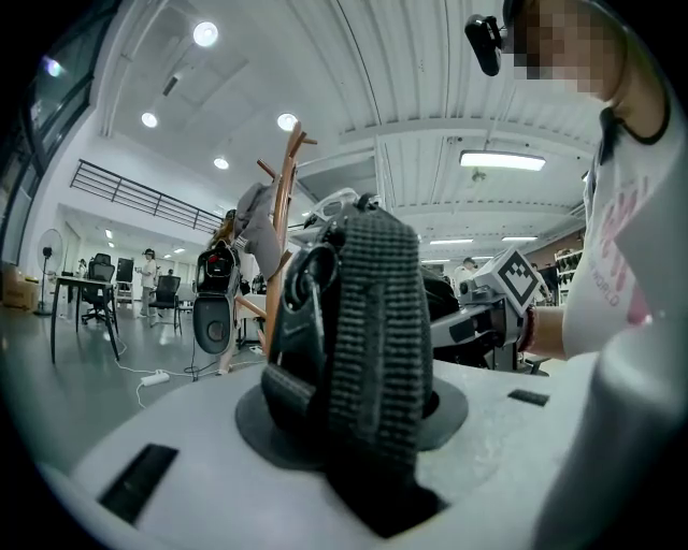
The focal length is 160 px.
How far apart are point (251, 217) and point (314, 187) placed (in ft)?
3.003

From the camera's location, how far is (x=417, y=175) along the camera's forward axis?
87.02 inches

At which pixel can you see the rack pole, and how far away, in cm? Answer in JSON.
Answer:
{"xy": [282, 215], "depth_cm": 42.4}

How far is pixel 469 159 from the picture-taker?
52.83 inches

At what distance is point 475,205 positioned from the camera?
2.757 metres

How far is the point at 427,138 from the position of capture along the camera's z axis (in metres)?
1.495

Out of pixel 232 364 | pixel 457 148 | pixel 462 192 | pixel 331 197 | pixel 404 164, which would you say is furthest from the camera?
pixel 462 192

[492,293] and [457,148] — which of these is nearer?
[492,293]

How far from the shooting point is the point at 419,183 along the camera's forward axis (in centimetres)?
239.5

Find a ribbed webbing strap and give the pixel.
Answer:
(370, 321)

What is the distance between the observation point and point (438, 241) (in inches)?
172.28

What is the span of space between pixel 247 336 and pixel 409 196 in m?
3.692

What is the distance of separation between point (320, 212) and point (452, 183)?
265.4 centimetres

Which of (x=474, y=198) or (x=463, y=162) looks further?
(x=474, y=198)

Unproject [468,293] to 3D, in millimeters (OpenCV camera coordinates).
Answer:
(186, 34, 212)

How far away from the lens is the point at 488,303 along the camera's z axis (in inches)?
6.36

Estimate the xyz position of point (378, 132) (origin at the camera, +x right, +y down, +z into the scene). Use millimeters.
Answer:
(352, -1509, 1416)

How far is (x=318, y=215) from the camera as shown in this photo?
83.8cm

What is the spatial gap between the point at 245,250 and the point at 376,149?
2.825ft
